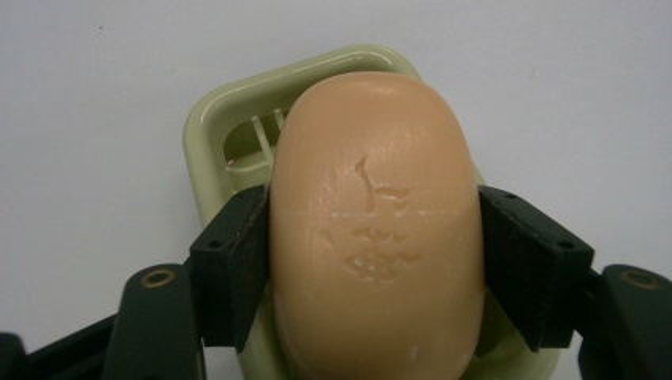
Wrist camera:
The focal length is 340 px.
Query: How far back from the lens is point 336,293 (inches)? Roughly is fine.
Result: 3 inches
Query: Along the viewing direction, how far away is point 517,349 (inches)? Roughly is fine.
Result: 3 inches
Query: Is point 580,284 at less than 5 inches from the camera?
Result: Yep
Query: Calculate the distance from point 32,222 to point 660,125. Report lengths in inches. Roughly is fine.
Result: 10 inches
Query: Can you tell me which is farther away, point 400,60 or point 65,363?
Result: Point 400,60
Query: What distance is there between point 65,363 and point 580,284 (inches)? Roughly is fine.
Result: 4 inches
Query: How far into the scene is point 32,222, counting from the camera (inches)? Roughly is fine.
Result: 5 inches
